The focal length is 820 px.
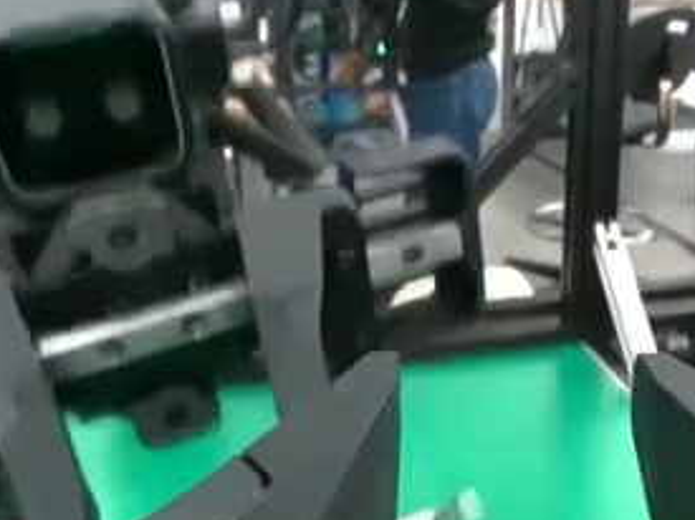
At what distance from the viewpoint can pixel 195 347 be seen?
206mm

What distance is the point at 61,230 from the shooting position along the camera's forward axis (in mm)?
191

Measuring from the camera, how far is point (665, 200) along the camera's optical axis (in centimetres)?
364.5

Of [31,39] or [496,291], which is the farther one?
[496,291]

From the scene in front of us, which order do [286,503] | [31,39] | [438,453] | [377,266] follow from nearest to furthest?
[286,503] < [31,39] < [377,266] < [438,453]

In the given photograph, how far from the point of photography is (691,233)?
3205mm

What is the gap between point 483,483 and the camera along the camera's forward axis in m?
0.497

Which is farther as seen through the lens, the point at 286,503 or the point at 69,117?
the point at 69,117

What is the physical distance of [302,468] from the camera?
0.073 metres

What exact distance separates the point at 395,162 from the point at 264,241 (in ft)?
0.150

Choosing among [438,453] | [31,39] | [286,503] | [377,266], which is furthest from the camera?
[438,453]

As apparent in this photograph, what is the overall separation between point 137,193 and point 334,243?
48 mm

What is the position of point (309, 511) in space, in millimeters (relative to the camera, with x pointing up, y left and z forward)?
(-20, 3, 66)

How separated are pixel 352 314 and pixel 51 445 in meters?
0.068

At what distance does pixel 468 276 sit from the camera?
0.228 meters

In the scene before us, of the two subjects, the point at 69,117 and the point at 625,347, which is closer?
the point at 69,117

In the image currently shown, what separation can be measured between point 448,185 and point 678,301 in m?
0.552

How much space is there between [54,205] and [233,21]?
6.3 cm

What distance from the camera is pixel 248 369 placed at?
22.2 centimetres

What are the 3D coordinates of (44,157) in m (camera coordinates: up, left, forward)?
(0.023, 0.067, 0.190)

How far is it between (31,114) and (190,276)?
0.051 metres

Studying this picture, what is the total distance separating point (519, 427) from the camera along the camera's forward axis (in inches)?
21.74

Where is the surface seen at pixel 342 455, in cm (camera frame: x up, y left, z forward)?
(-1.8, 0.0, 7.6)
